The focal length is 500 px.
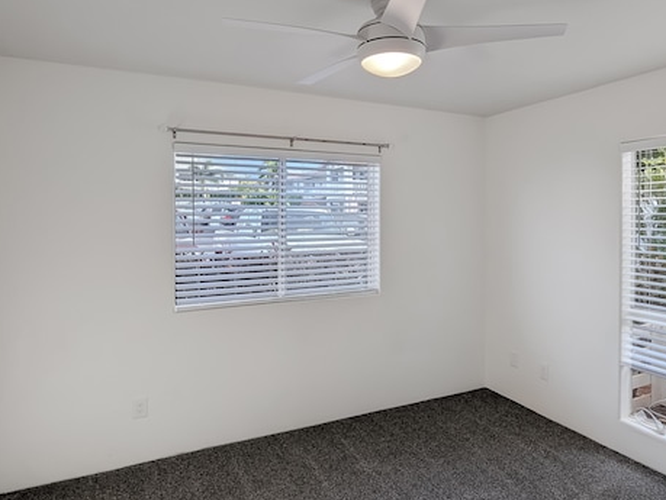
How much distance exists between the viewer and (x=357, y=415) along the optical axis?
3.79 meters

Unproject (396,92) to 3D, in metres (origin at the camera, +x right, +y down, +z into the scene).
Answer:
(0.44, -1.06, 3.44)

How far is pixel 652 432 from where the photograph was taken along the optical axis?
2.91 meters

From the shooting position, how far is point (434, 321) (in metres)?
4.10

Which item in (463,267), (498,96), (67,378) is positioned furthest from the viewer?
(463,267)

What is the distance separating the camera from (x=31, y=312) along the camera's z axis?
9.43 feet

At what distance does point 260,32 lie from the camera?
2399 millimetres

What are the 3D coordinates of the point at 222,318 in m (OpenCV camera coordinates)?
(-0.72, 0.45, 3.34)

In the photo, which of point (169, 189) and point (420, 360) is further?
point (420, 360)

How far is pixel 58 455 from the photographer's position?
2.94m

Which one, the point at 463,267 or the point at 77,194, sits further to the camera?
the point at 463,267

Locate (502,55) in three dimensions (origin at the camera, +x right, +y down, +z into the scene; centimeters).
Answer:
(89, -102, 265)

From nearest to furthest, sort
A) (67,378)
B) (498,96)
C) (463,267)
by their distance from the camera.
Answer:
(67,378), (498,96), (463,267)

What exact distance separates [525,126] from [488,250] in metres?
1.05

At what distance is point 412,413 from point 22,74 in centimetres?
332

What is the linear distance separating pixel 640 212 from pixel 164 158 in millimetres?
2955

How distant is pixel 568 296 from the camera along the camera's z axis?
3531 mm

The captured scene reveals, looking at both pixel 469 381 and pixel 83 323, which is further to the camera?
pixel 469 381

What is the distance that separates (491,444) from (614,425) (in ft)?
2.63

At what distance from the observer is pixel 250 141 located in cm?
336

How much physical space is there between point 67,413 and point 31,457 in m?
0.29

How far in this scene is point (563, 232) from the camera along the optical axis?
11.7 feet

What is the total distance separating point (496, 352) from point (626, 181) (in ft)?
5.83
